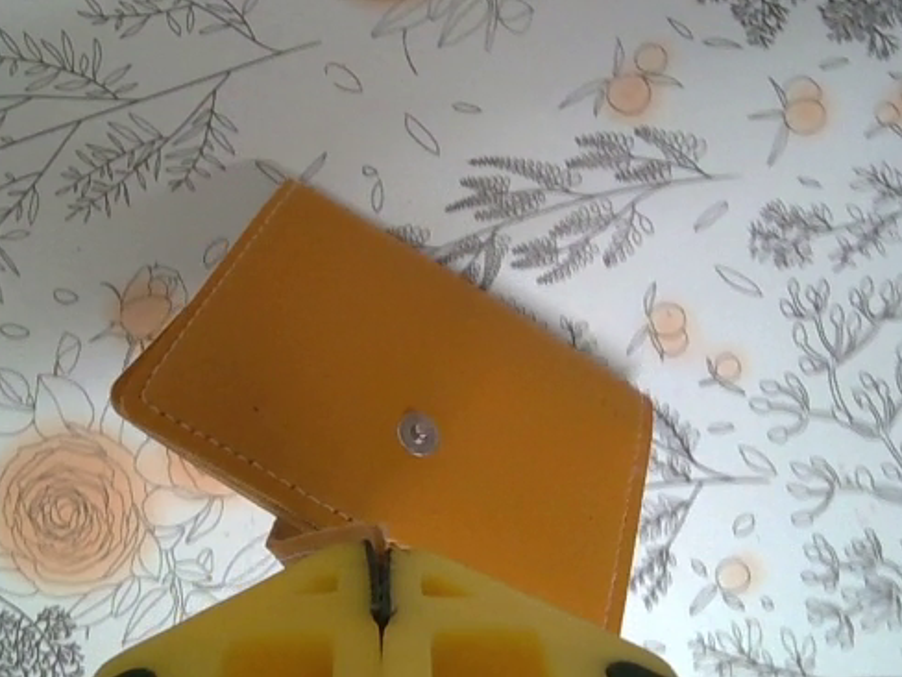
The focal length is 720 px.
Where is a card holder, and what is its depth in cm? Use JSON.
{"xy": [337, 376], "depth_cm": 14.3}
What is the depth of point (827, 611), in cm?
18.9
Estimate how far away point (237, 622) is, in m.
0.071
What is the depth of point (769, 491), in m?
0.189
